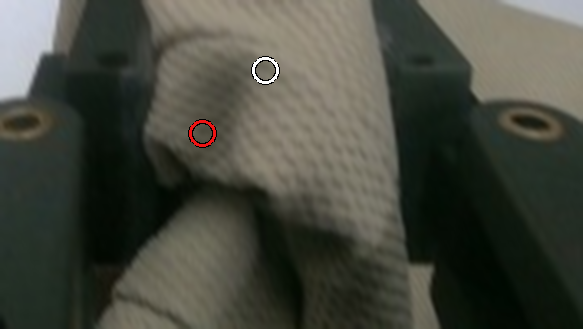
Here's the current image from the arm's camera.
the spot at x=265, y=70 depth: 79 millimetres
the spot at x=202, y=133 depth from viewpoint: 83 millimetres
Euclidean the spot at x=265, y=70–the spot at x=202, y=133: 11 millimetres
